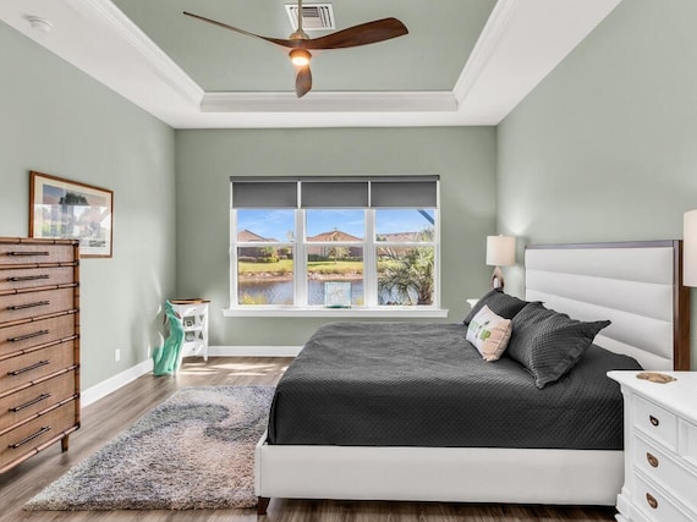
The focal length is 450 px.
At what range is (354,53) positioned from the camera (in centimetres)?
355

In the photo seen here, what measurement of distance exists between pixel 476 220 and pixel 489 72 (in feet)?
6.14

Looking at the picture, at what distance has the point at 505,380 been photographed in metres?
2.14

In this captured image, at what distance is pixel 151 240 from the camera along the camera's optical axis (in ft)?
15.5

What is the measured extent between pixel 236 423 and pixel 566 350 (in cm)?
225

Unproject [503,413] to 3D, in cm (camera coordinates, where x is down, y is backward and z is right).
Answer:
(71, -204, 72)

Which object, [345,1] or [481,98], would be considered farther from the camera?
[481,98]

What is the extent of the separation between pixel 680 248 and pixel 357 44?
200cm

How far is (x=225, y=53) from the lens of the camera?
3600 millimetres

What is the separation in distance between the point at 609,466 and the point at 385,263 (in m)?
3.45

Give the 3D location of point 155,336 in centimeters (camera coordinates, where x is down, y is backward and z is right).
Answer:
(81, -484, -206)

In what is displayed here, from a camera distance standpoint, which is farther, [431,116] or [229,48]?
[431,116]

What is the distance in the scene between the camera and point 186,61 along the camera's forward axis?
3.77 metres

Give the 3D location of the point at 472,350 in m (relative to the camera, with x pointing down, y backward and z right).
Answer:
(0.57, -2.83, 0.80)

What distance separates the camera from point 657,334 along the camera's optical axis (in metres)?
2.13

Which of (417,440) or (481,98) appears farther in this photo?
(481,98)

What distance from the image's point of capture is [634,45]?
240 cm

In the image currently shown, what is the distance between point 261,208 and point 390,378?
353 cm

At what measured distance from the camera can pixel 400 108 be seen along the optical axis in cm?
451

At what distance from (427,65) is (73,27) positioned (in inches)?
102

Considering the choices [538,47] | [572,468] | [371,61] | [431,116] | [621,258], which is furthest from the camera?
[431,116]

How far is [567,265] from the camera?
307cm

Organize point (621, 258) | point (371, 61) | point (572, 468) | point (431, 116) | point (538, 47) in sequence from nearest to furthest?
point (572, 468)
point (621, 258)
point (538, 47)
point (371, 61)
point (431, 116)
